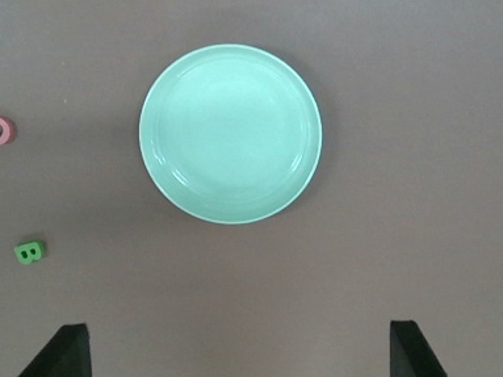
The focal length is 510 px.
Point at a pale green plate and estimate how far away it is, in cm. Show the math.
Location: (231, 134)
Edge pixels: (139, 133), (321, 133)
Apparent size = 321 − 139 = 182 px
Real size ≈ 19.7 cm
Distance from the camera = focal length × real size / apparent size = 510 × 19.7 / 182 = 55.2 cm
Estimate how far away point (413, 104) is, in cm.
56.3
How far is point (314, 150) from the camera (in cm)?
55.7
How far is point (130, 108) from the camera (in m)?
0.573
